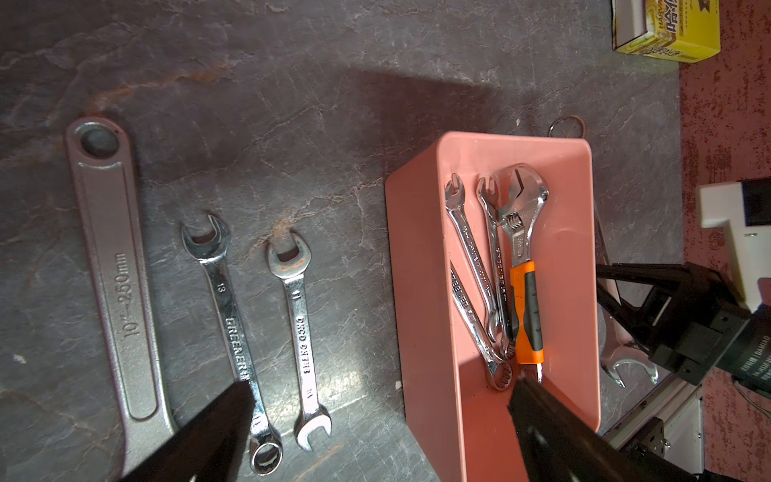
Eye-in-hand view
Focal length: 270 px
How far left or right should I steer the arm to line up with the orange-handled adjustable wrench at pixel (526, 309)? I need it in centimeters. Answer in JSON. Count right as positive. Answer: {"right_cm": 14.2}
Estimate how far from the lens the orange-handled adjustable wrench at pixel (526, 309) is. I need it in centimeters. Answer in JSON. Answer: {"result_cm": 26.7}
